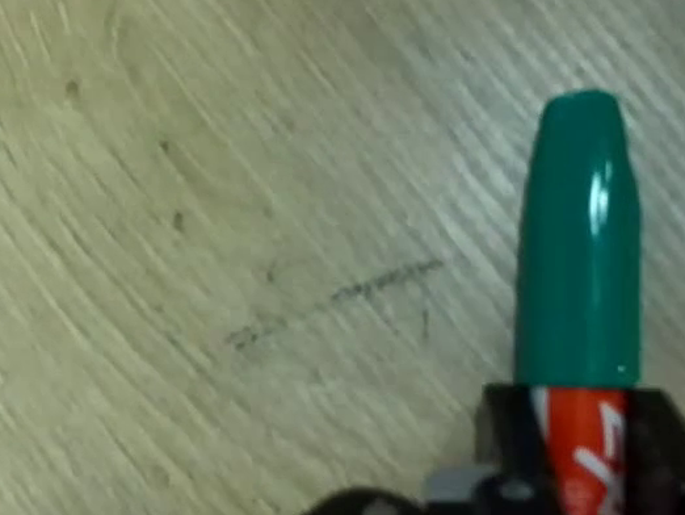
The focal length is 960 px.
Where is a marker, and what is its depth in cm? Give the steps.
Pixel: (578, 241)
Edges: (515, 341), (639, 342)
Size in the image = √((639 - 515)² + (342 - 341)²) = 124 px
Real size ≈ 2.1 cm
Distance from the camera = focal length × real size / size in the image = 960 × 2.1 / 124 = 16.3 cm
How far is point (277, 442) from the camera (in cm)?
17.8
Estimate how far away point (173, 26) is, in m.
0.19
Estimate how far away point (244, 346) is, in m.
0.18
